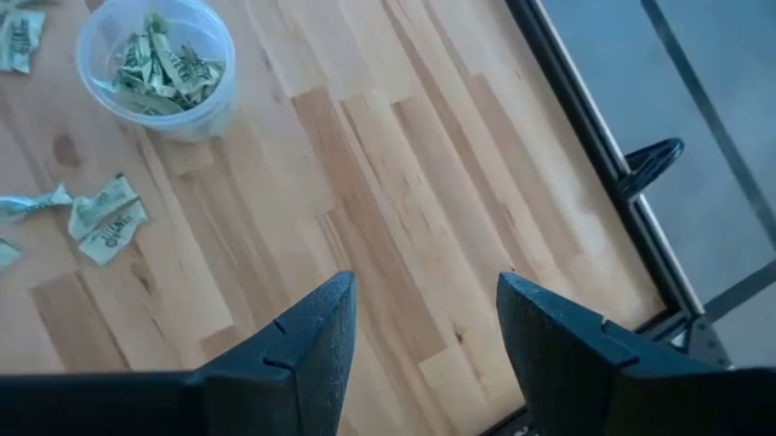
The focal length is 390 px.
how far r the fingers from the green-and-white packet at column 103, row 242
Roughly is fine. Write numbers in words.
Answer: thirty-five centimetres
